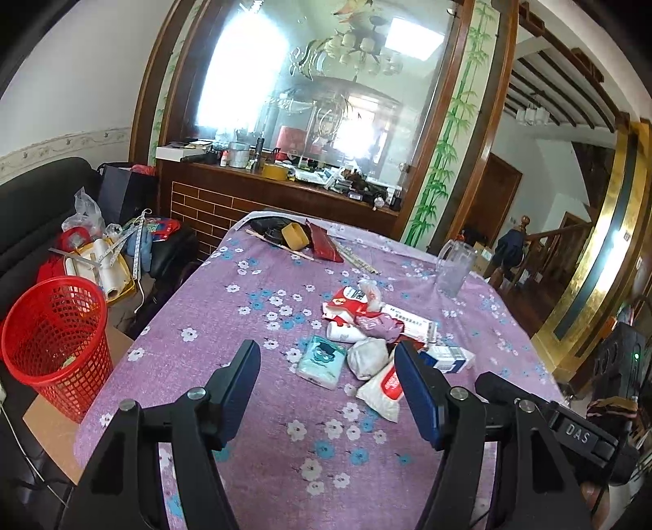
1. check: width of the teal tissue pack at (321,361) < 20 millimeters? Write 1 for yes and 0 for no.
0
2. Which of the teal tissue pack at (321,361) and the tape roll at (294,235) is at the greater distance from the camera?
That would be the tape roll.
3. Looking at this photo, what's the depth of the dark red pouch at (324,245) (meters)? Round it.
Approximately 0.64 meters.
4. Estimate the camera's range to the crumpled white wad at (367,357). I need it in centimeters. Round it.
The crumpled white wad at (367,357) sits about 32 centimeters away.
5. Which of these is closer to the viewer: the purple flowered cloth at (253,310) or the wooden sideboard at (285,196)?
The purple flowered cloth, by the look of it.
